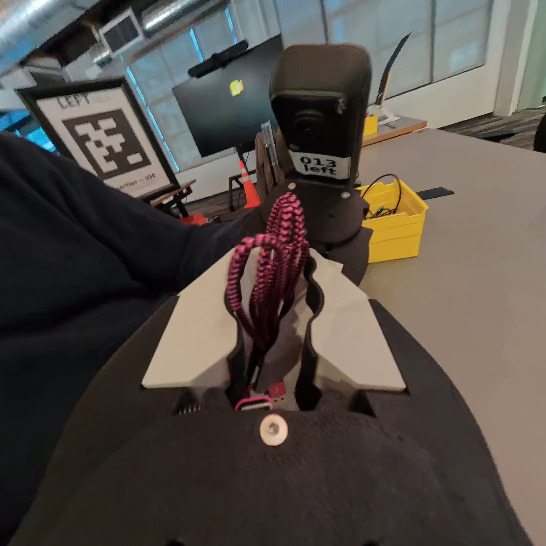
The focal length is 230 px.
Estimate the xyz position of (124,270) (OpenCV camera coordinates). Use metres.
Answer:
(-0.228, -0.005, 0.351)

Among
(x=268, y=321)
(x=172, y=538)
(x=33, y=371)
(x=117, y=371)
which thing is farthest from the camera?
(x=33, y=371)

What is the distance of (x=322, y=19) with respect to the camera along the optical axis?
368.8cm

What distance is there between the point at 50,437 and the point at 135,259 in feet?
0.763

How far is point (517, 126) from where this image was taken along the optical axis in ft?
10.202

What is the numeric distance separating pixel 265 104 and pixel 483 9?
351.4 centimetres

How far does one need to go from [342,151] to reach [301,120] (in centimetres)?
3.1

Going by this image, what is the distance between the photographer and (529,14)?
3047 millimetres

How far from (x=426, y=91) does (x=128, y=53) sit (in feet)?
16.947

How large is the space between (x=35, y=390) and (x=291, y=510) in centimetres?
30.9

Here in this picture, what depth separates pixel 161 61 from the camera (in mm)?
4163

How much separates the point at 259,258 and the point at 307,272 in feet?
0.126

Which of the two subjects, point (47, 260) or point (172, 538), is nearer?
point (172, 538)

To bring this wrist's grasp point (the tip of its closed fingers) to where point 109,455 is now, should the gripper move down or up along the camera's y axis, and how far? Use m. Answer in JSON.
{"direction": "down", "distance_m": 0.054}

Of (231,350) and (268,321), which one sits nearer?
(231,350)

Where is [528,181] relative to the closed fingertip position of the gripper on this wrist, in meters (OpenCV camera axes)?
(0.631, -0.212, 0.413)

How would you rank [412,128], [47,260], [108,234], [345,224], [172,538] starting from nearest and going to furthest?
1. [172,538]
2. [345,224]
3. [47,260]
4. [108,234]
5. [412,128]

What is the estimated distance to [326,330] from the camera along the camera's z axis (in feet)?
0.258

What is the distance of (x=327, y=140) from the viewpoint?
0.406 ft

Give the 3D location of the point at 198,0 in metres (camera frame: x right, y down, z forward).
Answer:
(-1.052, -3.853, 3.241)

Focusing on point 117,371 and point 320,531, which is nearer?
point 320,531

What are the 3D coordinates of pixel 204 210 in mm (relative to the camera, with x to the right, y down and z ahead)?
(-1380, -1265, 4643)

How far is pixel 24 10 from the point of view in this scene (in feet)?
8.317

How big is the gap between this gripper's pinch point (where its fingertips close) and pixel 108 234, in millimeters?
307

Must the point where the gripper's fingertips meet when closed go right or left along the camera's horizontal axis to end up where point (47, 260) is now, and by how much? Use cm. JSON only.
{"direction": "left", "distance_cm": 26.3}

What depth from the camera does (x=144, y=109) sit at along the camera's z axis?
183.48 inches

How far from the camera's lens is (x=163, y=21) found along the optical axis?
134.83 inches
